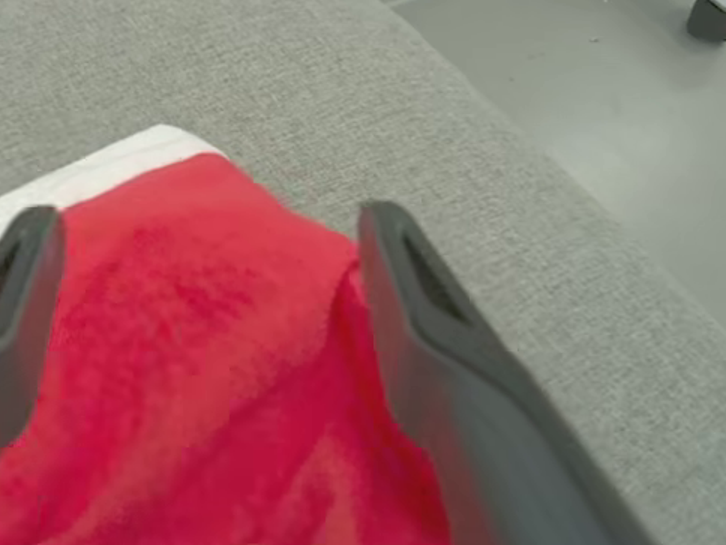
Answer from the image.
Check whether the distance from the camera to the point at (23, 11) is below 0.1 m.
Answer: no
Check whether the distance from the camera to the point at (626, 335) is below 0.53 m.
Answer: yes
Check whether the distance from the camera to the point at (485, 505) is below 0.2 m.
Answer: yes
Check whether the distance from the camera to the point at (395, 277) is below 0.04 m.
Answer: no
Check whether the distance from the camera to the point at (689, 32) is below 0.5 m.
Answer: no
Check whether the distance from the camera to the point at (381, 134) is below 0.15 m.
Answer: no
